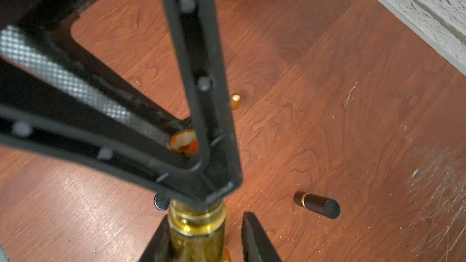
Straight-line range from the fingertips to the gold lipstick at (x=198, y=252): 0.02 metres.
